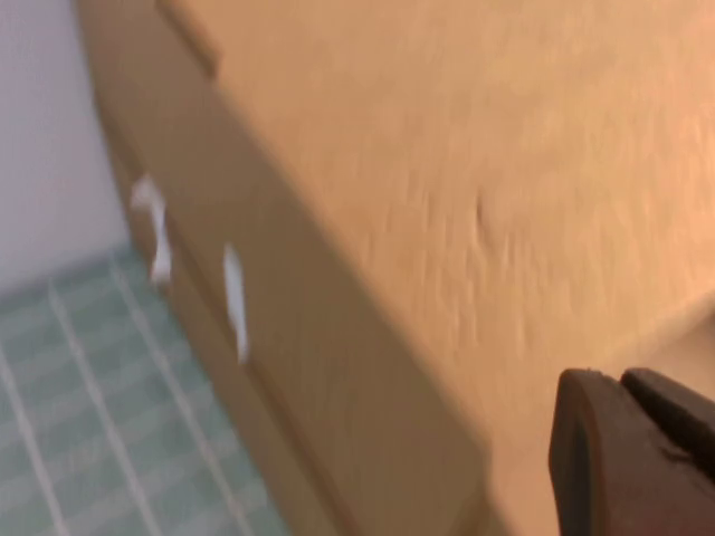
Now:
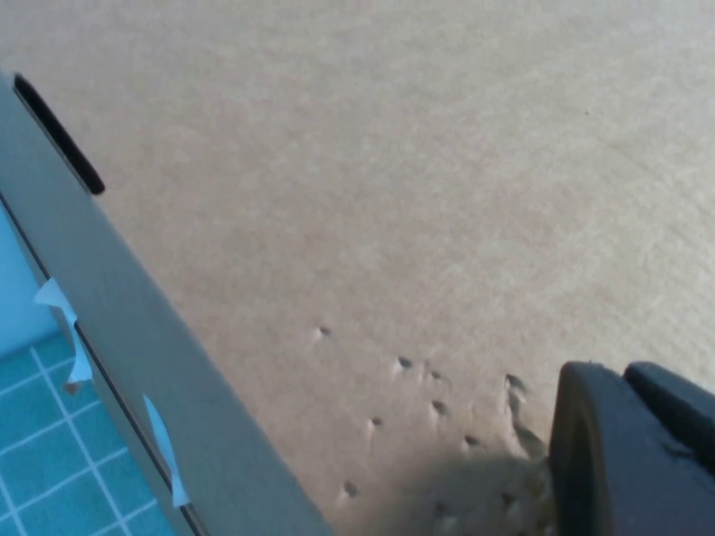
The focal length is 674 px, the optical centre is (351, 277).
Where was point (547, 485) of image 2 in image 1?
moved
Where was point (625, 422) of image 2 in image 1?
on the gripper
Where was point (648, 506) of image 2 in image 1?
on the gripper
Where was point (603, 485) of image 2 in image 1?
on the gripper
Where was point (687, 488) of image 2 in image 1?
on the gripper
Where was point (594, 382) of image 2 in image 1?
on the gripper
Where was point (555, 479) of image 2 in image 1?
on the gripper
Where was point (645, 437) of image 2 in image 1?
on the gripper
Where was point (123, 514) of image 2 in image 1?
[192, 388]
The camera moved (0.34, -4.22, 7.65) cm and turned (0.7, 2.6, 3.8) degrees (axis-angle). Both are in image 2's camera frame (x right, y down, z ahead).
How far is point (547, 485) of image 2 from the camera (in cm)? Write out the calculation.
Match in image 1: it moved, so can't triangulate
Estimated depth ≈ 11.5 cm
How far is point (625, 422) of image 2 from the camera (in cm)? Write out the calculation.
Match in image 1: it moves with the camera, so can't triangulate
Estimated depth ≈ 9.3 cm
